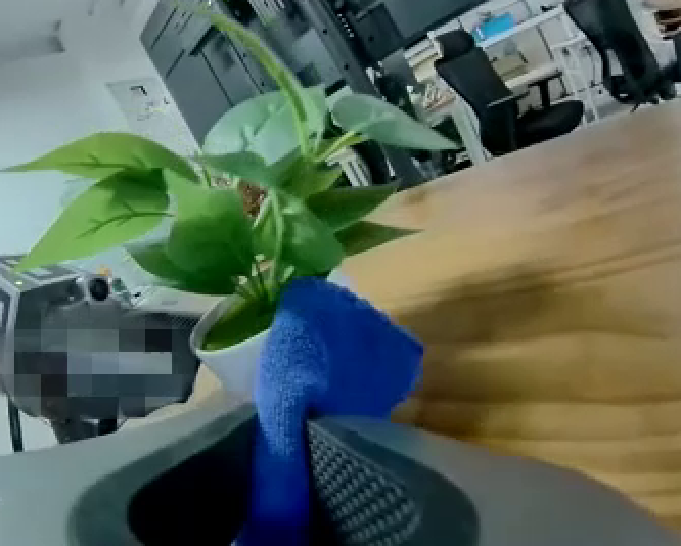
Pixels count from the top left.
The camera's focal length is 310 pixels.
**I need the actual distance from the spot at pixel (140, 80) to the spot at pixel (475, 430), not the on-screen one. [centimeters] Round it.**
It's about 264 cm.

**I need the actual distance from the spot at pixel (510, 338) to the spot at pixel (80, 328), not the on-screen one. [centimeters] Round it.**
It's about 26 cm.

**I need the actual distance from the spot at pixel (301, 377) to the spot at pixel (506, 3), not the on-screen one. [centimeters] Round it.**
It's about 354 cm.

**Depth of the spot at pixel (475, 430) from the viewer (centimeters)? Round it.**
About 13 cm from the camera.

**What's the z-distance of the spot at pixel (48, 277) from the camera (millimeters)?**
Roughly 155 mm.

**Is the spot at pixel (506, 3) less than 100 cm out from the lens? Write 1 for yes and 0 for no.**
0

